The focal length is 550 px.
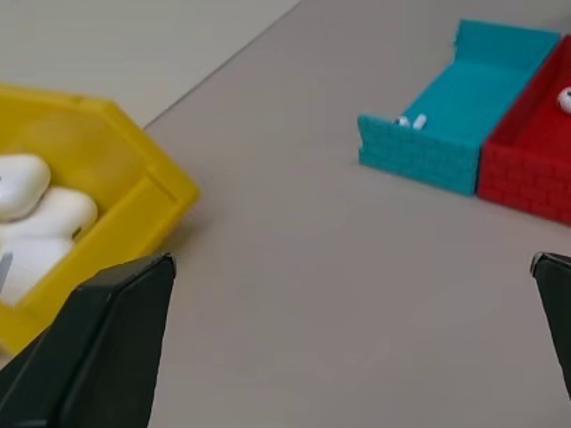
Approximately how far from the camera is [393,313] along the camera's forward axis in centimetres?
22.9

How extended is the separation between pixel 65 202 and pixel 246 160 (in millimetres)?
104

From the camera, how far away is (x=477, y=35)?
37.5cm

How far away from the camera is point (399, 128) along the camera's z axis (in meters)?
0.289

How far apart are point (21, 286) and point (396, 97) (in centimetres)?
24.2

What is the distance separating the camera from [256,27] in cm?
46.9

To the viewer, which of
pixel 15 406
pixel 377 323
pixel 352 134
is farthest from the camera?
pixel 352 134

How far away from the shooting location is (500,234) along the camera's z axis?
25.6cm

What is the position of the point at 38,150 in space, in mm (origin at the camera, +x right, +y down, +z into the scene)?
(-133, -34, 301)

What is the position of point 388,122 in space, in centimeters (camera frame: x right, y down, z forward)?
(5.5, -4.8, 29.4)

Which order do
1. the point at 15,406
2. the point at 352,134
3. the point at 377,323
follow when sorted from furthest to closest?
the point at 352,134
the point at 377,323
the point at 15,406

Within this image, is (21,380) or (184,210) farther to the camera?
(184,210)

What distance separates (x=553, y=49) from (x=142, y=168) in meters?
0.254

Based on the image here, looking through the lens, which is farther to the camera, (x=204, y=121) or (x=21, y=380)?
(x=204, y=121)

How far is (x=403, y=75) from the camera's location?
376mm

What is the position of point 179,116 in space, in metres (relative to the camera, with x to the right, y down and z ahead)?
(-0.071, -0.066, 0.380)

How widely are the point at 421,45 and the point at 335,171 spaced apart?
0.161 m

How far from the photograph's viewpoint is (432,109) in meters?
0.335

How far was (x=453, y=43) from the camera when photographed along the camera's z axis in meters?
0.403

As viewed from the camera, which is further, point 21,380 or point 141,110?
point 141,110

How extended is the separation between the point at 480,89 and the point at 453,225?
0.126m

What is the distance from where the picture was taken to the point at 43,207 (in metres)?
0.270

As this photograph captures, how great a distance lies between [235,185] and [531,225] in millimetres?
155
